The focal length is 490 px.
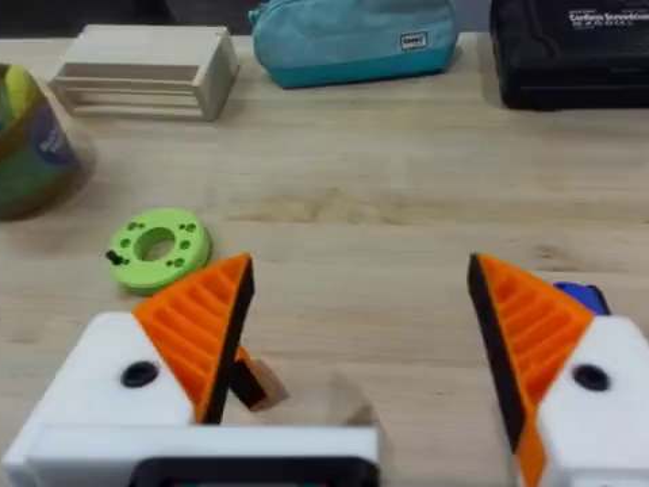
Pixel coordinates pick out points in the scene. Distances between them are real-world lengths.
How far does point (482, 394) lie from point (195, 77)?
43.0 centimetres

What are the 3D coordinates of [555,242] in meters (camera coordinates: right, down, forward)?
(0.208, -0.001, 0.435)

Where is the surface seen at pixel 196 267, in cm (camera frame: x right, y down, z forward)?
(-11.5, 2.1, 45.4)

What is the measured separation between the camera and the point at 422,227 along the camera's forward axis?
1.516 ft

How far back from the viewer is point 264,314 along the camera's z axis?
1.414ft

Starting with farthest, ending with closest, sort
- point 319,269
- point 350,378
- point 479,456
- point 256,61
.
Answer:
point 256,61
point 319,269
point 350,378
point 479,456

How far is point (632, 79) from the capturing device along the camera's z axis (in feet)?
1.593

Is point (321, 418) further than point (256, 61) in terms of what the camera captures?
No

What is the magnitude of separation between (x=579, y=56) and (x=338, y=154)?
0.866ft

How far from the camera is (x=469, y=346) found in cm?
39.3

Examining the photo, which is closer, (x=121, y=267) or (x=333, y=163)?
(x=121, y=267)

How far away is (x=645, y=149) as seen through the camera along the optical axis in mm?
483

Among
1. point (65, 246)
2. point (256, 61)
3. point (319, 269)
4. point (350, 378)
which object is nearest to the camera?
point (350, 378)

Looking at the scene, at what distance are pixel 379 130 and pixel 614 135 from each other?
0.247 m

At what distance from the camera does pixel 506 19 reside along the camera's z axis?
53.6 centimetres

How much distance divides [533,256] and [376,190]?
16.2cm

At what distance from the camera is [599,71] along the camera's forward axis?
1.587 ft

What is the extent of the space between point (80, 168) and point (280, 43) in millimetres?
262

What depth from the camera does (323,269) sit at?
1.474ft

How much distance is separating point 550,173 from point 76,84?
533 millimetres

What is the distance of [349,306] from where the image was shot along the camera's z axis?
426 millimetres

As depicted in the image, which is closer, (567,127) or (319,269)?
(319,269)

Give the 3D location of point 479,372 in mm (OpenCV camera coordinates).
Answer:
(121, 101, 380)
